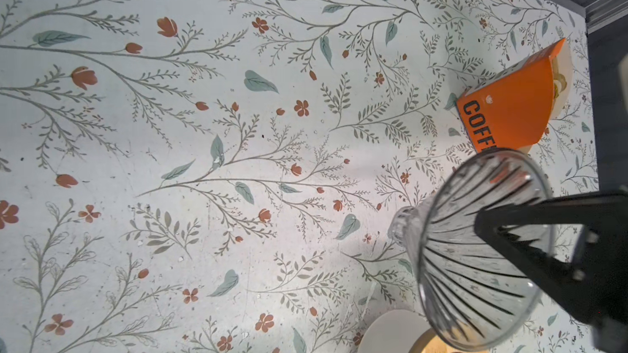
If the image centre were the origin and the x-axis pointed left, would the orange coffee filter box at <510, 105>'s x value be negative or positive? Negative.
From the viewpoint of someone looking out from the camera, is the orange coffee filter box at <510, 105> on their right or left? Right.
